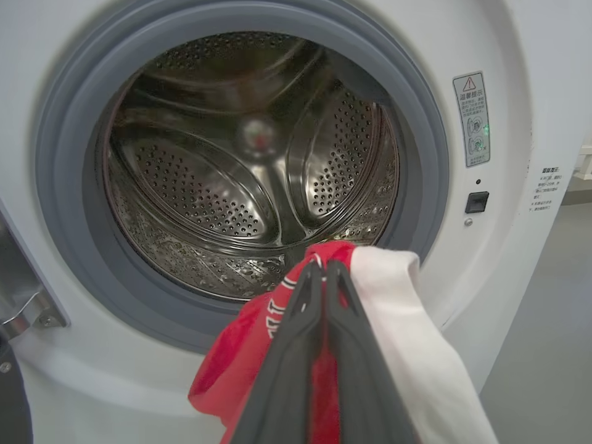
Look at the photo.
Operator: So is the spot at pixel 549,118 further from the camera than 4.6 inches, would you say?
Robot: Yep.
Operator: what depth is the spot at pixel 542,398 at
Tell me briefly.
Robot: Close to 21.0 inches.
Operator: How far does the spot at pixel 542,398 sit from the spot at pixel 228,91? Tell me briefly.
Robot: approx 32.5 inches
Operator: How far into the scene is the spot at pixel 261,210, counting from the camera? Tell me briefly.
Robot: Approximately 25.3 inches.
